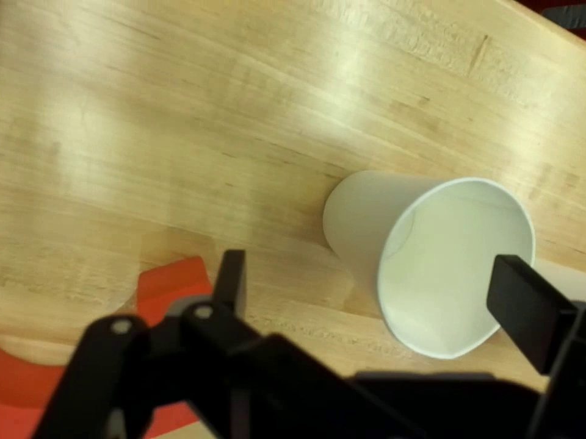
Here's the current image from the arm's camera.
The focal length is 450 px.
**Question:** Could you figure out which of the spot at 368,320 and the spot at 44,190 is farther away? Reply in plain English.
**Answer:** I think the spot at 368,320.

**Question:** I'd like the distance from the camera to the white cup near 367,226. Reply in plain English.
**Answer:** I'd say 19.7 cm.

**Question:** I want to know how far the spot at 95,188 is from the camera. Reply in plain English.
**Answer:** The depth is 22.2 cm.

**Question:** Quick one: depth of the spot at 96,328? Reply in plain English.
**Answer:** Looks like 10.3 cm.

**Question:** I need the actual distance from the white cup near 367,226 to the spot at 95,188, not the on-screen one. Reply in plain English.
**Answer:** I'd say 13.5 cm.

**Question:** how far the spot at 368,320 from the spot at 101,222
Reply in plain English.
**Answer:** It's about 17.0 cm.

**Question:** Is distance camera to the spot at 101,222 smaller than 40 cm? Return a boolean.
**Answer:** True

